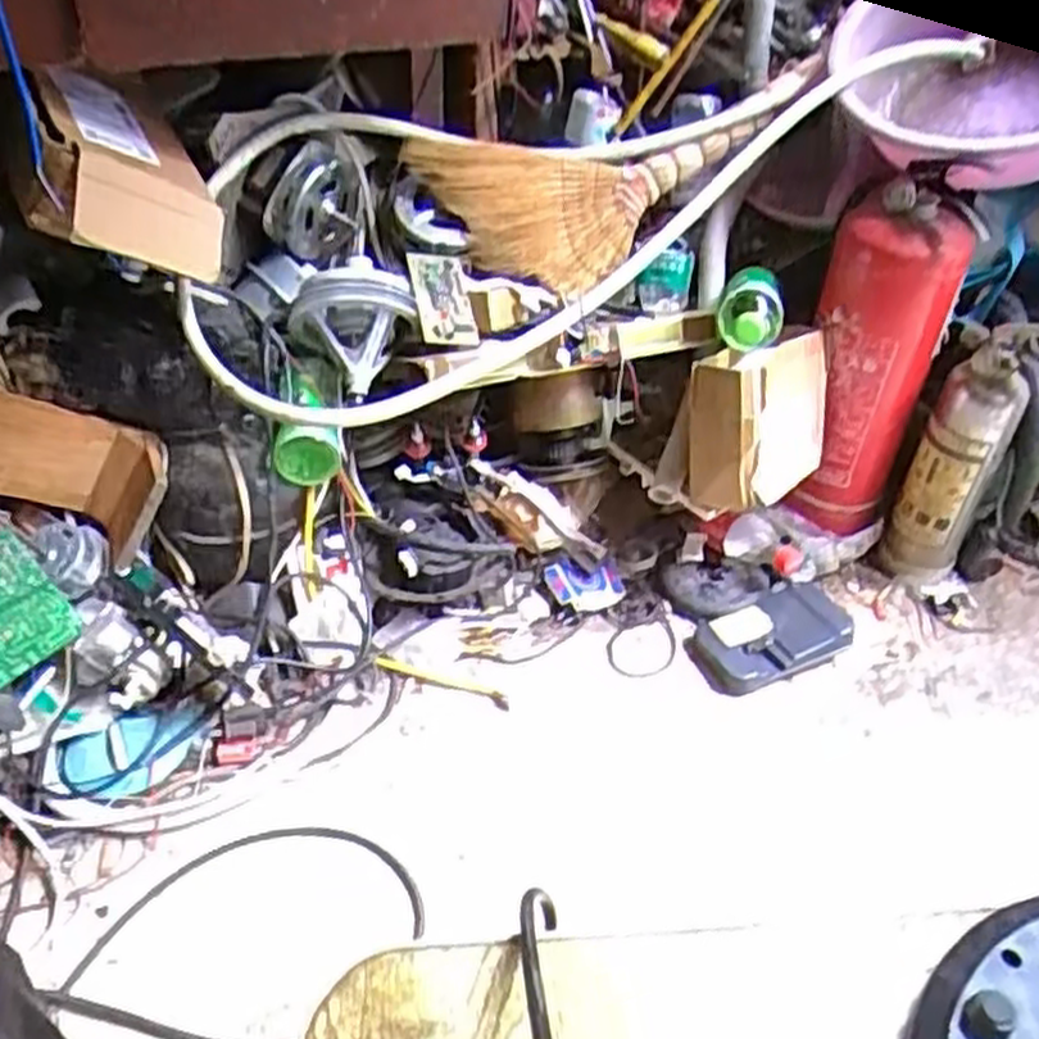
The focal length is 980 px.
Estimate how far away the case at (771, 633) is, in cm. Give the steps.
Endpoints: (701, 671), (840, 606)
Actual size: about 17.5 cm
Size in pixels = sqrt((840 - 701)^2 + (671 - 606)^2) = 153 px
Depth = focal length * actual size / size in pixels = 980 * 17.5 / 153 = 112.1 cm
